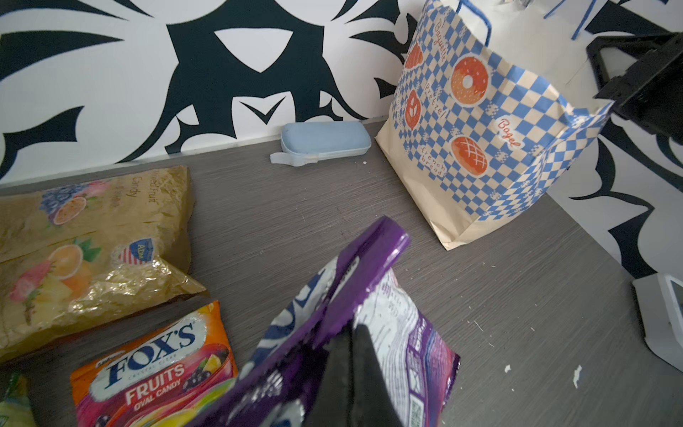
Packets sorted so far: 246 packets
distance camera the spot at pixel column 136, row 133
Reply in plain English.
Close to 38.9cm.

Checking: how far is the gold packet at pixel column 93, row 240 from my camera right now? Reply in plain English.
Looks like 25.1cm.

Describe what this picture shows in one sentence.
A gripper's view of a grey wood-look surface with a purple and white packet at the gripper, a gold packet, a Fox's fruit candy bag, a light blue case and a checkered paper bag, in front of a black and white patterned wall.

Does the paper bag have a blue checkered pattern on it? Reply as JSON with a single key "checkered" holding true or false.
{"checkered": true}

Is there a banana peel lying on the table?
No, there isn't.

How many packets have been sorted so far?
246 packets

